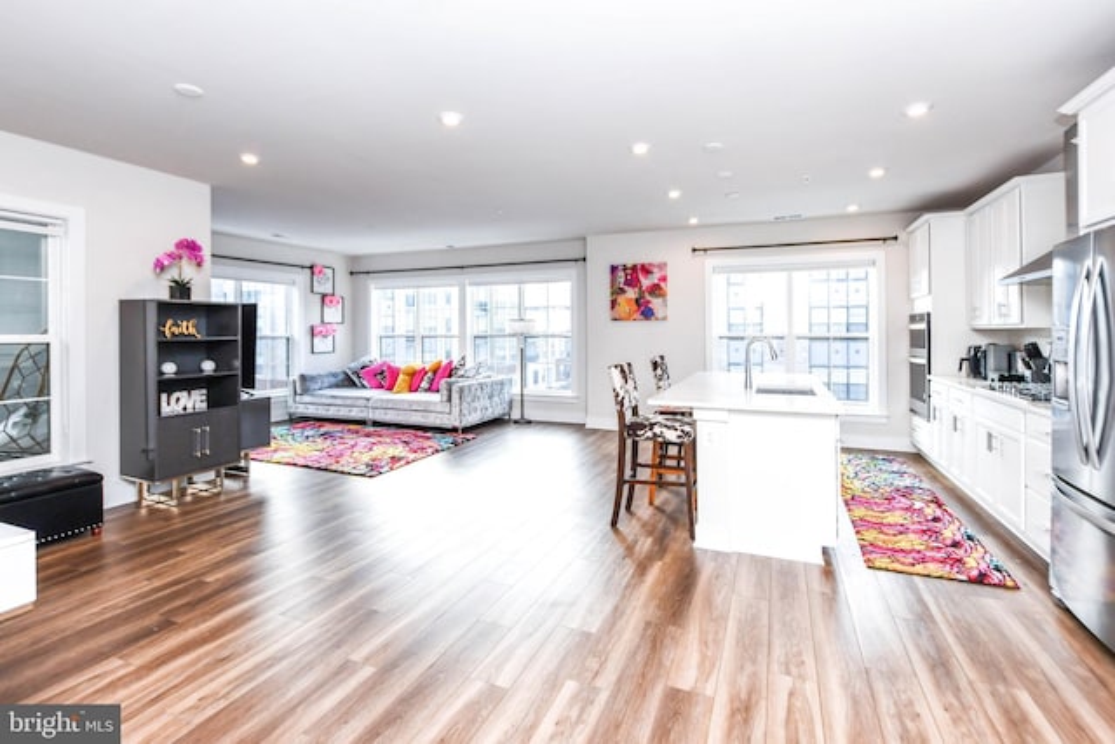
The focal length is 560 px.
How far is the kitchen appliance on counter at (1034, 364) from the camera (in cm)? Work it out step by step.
Opposite edges: (1029, 341), (1045, 383)
Real span: about 32.1 cm
Span in the image = sqrt((1045 - 1029)^2 + (383 - 341)^2) = 45 px
Depth = focal length * real span / span in the image = 560 * 32.1 / 45 = 399.5 cm
